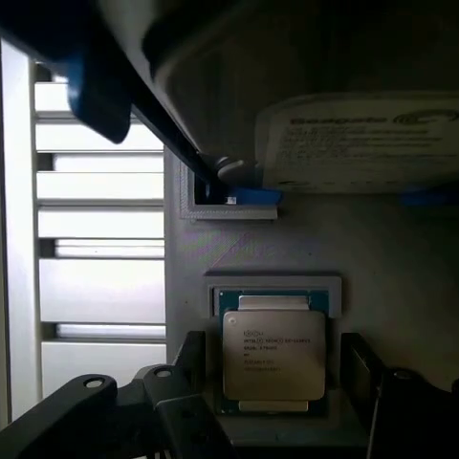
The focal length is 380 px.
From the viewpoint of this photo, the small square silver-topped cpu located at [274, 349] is 14.9 centimetres away.
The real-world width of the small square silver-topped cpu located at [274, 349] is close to 4.1 centimetres.
